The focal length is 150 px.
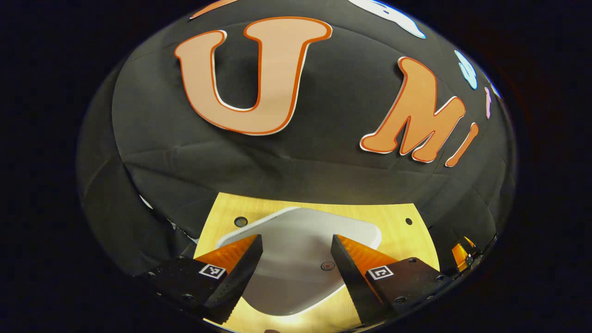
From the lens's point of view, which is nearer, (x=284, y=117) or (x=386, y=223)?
(x=284, y=117)

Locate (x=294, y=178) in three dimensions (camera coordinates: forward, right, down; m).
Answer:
(0.464, -0.006, 0.030)

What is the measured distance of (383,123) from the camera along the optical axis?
27.9 cm

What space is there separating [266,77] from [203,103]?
6.14 inches

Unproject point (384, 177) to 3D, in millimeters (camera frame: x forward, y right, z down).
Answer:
(459, 311, 30)

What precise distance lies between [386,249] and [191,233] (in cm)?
109.1

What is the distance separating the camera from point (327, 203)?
25.28 inches

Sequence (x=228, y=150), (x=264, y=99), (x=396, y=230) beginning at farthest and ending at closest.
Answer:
(x=396, y=230) → (x=228, y=150) → (x=264, y=99)

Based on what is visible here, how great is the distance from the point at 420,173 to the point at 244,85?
0.661 meters

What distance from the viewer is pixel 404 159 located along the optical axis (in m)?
0.379

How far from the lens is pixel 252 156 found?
0.384 m

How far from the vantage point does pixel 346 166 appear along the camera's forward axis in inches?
16.10

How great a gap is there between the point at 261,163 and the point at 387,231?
66.0 centimetres

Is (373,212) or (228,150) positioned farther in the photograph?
(373,212)

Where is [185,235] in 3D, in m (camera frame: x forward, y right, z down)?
(0.667, -0.719, 0.484)

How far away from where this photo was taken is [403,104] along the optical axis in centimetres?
22.8

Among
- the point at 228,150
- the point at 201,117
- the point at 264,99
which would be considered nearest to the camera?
the point at 264,99

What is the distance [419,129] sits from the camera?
0.891ft

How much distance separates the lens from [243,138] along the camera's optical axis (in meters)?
0.332

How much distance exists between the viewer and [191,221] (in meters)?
0.618

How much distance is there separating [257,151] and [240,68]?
0.233 meters

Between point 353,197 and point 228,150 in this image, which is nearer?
point 228,150

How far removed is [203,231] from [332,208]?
0.577 m
